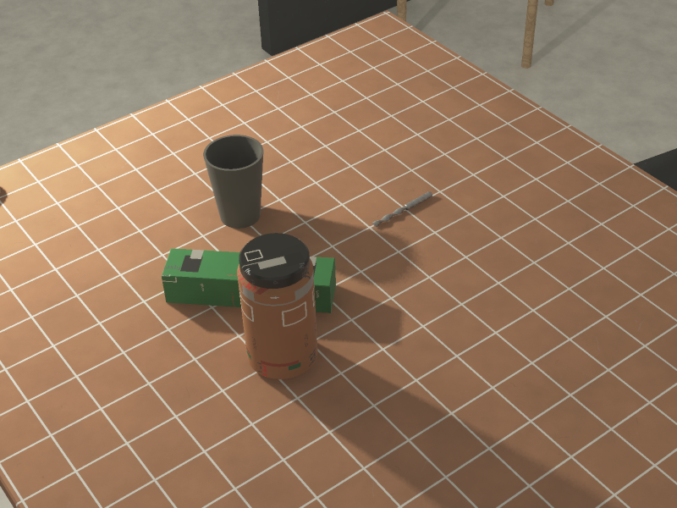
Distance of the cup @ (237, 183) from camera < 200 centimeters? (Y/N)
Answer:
Y.
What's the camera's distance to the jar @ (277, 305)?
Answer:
Approximately 107 centimeters.
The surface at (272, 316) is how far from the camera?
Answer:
Approximately 108 centimeters.
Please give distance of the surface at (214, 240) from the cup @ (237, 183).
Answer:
Approximately 8 centimeters.
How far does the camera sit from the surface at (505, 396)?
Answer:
Approximately 112 centimeters.
